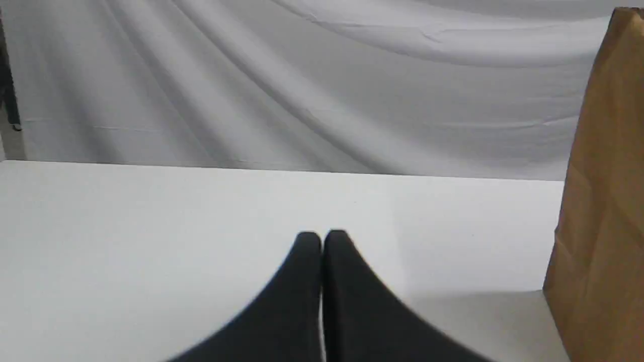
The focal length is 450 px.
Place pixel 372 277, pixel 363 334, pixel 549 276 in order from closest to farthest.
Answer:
pixel 363 334, pixel 372 277, pixel 549 276

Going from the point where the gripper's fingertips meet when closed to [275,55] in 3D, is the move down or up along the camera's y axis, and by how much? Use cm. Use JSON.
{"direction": "up", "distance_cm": 28.2}

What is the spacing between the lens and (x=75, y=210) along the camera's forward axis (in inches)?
23.72

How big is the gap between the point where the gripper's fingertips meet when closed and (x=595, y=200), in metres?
0.309

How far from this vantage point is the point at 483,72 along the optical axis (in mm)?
1129

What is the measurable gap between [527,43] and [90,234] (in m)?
1.010

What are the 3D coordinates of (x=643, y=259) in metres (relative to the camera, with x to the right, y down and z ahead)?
(0.205, 0.066, 0.285)

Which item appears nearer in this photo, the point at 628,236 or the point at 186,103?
the point at 628,236

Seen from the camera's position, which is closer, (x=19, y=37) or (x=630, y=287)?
(x=630, y=287)

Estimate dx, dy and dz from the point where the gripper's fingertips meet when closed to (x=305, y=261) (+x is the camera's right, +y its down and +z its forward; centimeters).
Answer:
(-0.4, -0.7, -2.5)

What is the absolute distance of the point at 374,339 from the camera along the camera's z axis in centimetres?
6.7

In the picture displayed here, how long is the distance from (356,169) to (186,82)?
1.710ft

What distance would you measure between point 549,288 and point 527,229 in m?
0.135

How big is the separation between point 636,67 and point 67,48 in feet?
3.854

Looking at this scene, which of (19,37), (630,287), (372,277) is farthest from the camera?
(19,37)

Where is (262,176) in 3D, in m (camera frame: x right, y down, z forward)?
(-0.084, 0.034, 0.701)

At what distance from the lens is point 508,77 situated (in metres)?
1.133

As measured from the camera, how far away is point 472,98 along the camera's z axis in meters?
1.167

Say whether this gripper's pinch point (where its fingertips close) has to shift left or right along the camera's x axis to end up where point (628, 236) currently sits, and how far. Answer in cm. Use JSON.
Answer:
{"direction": "right", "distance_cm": 20.4}

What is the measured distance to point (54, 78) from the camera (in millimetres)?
1137

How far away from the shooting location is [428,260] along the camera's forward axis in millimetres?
500

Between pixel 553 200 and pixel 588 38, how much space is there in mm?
646

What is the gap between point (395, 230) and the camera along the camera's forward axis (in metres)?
0.560

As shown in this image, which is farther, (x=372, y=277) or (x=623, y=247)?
(x=623, y=247)

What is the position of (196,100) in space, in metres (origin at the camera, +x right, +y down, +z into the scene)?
(-0.321, -0.145, 1.213)

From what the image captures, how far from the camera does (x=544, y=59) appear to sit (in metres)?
1.106

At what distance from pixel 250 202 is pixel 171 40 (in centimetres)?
69.1
